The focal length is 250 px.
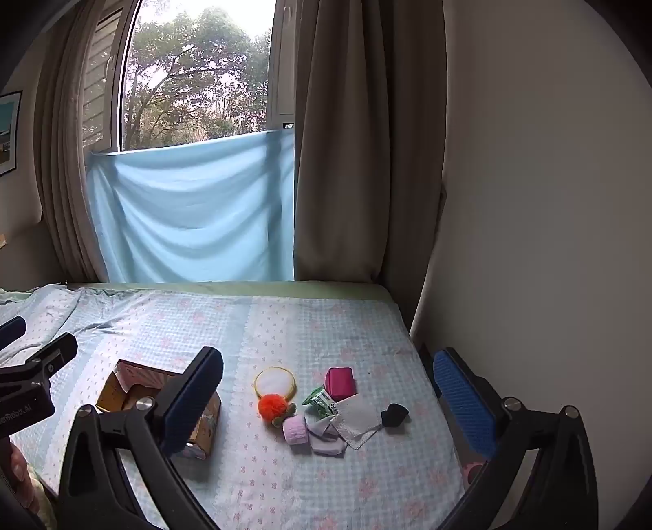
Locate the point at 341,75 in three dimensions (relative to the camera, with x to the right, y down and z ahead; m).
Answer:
(0.052, -0.702, 0.650)

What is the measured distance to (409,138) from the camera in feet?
2.547

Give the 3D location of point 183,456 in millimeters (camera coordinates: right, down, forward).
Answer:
(-338, 419, 405)

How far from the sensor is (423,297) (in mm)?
1051

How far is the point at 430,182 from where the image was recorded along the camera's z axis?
2.734 feet

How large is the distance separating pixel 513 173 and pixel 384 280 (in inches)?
28.19

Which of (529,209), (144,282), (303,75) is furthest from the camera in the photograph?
(144,282)

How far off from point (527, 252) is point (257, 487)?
811 mm

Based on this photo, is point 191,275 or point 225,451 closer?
point 225,451

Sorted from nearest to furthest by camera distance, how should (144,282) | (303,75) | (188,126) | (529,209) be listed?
(529,209), (303,75), (188,126), (144,282)

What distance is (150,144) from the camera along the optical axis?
0.892 metres

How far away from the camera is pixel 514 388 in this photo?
1.501 ft

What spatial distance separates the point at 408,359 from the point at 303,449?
0.409 meters

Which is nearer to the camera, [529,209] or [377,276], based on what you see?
[529,209]

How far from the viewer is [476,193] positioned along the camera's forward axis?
2.114ft

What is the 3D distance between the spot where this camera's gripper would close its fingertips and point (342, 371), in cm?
54.4

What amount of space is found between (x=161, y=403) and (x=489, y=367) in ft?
2.524

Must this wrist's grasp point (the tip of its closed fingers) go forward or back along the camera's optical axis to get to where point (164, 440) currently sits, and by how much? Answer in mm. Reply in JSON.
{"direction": "back", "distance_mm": 72}

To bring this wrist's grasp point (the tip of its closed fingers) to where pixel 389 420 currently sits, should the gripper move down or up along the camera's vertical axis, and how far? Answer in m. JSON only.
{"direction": "down", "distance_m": 0.294}

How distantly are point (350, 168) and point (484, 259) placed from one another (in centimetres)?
53.5

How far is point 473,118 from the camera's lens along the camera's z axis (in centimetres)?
57.1

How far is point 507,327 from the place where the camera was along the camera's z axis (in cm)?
52.4

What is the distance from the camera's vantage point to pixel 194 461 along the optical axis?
1.314 feet

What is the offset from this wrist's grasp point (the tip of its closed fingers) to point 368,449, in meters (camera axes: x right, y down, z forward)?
(0.094, 0.354, 0.340)

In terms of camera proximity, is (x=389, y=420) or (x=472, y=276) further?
(x=472, y=276)

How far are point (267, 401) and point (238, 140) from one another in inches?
40.76

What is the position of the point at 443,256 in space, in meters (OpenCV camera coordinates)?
(0.443, -0.086, 0.874)
